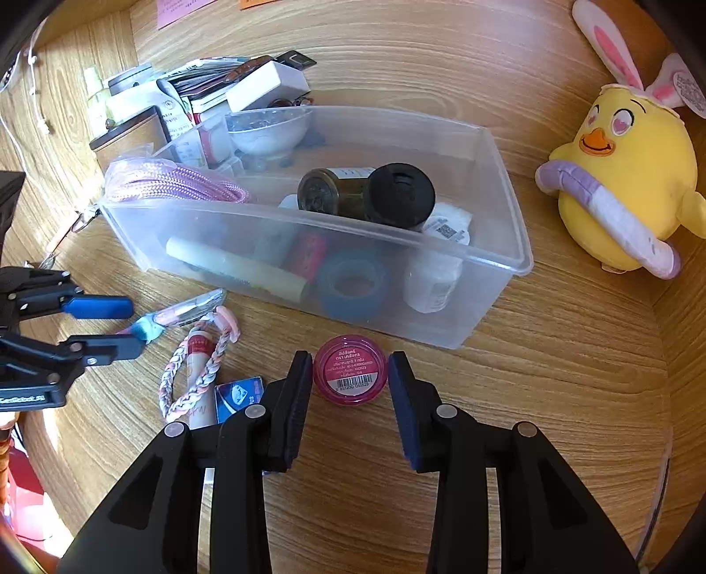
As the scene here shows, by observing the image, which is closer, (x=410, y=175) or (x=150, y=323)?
(x=410, y=175)

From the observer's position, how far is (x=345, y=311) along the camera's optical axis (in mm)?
141

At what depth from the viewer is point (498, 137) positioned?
240mm

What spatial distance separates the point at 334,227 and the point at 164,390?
0.128m

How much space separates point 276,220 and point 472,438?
9.7 centimetres

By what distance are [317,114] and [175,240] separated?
6.16 inches

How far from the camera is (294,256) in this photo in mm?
116

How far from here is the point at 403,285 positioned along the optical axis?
10.8 cm

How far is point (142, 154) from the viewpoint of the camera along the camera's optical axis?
0.137 m

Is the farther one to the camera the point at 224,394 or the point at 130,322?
the point at 130,322

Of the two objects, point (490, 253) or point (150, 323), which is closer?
point (490, 253)

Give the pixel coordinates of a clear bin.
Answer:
[494,283]

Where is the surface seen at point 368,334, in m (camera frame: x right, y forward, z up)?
(0.011, 0.148, -0.023)

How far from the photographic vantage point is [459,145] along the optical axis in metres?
0.182

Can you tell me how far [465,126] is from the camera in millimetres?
167

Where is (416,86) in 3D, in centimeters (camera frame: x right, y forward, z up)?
(7.6, 23.1, 22.8)

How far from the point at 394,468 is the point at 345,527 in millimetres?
36

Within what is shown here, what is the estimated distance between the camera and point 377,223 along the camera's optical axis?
95mm

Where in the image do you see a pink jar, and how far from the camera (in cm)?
[351,375], 12.1 cm
